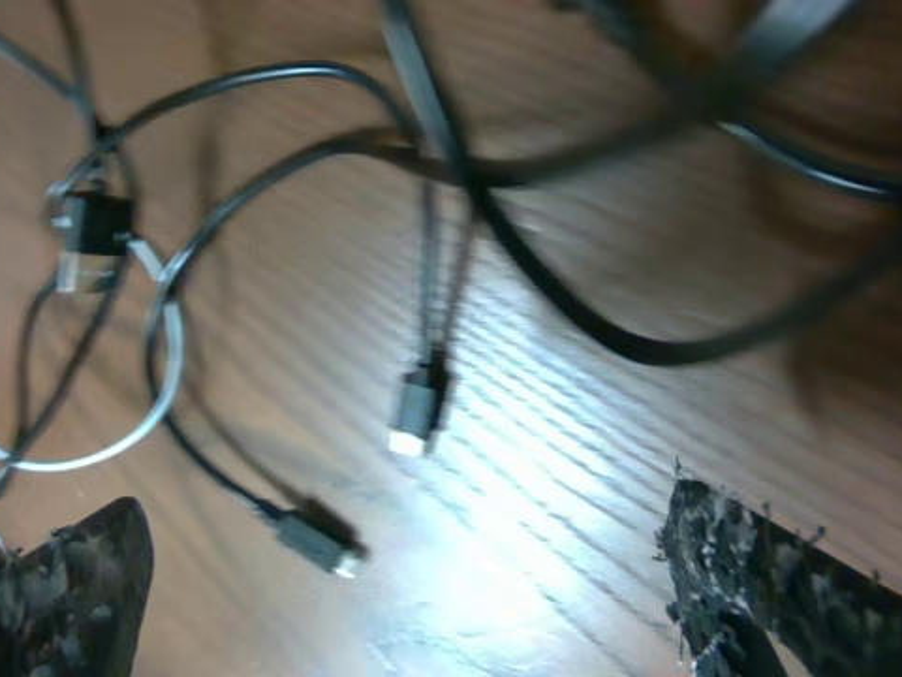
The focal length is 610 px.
### The black plug @ column 423, row 388: how long in cm?
2.8 cm

### Depth to the black plug @ column 423, row 388, please. I need it in cm.
15.4 cm

### What does the black plug @ column 423, row 388 measure across in cm?
1.2 cm

